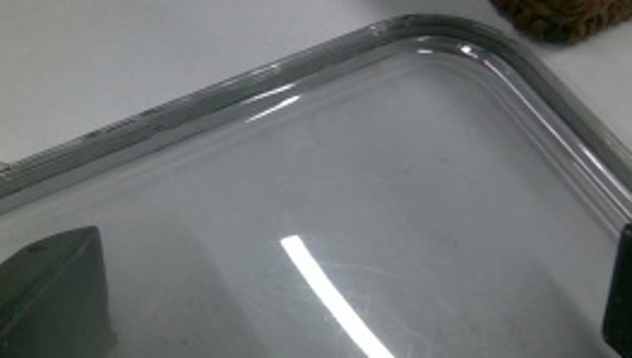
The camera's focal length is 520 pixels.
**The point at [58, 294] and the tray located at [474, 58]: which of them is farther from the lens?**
The tray located at [474, 58].

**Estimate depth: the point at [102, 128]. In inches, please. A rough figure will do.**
Maybe 5 inches.

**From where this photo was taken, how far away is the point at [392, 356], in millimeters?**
99 millimeters from the camera.

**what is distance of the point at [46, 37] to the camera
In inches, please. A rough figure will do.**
That's 6 inches.

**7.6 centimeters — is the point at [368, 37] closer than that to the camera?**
No.

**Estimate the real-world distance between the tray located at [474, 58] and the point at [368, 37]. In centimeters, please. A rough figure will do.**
roughly 3 centimeters

